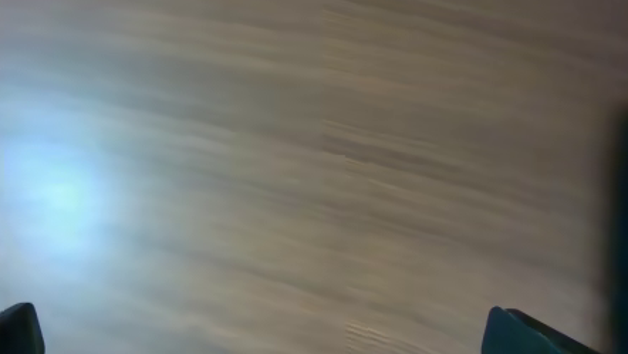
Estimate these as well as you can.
- What depth does the camera see the surface at (209, 293) at (m)? Digits only.
= 0.324
- how far between the surface at (50, 253) and the surface at (247, 107)
Report lengths in m. Digits only.
= 0.188
- Compute the depth of the surface at (247, 107) in camera coordinates. Report lengths in m. Digits only.
= 0.359
- does the camera sit more than 0.6 m from the surface at (50, 253)
Yes or no?
= No
- From this vantage point, how far off is the surface at (485, 0) (m)? Digits only.
= 0.376
- How far does the camera sit from the surface at (9, 182) (m)? Digits only.
= 0.349
- does the surface at (88, 309) sit further than 0.4 m away from the lens
Yes or no?
= No
